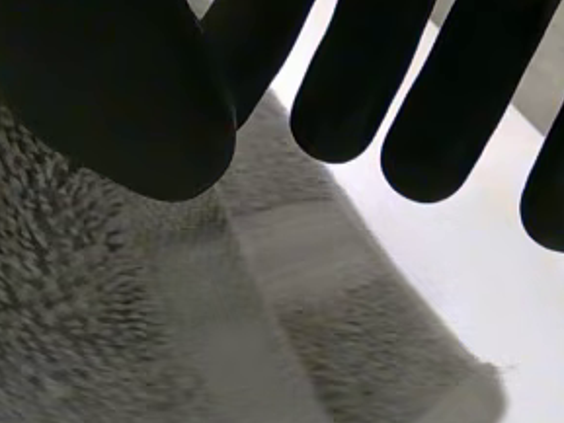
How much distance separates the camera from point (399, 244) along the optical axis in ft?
0.976

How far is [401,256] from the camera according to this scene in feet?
0.960

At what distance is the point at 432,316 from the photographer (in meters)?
0.275

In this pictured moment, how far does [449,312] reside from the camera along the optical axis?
0.289 m

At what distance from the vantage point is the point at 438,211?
0.342 metres

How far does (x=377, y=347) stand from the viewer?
0.800 ft

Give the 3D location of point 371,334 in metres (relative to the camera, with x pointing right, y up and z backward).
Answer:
(0.029, -0.040, -0.246)

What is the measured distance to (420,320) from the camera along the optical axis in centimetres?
26.7

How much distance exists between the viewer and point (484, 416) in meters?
0.258

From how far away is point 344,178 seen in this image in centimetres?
30.3
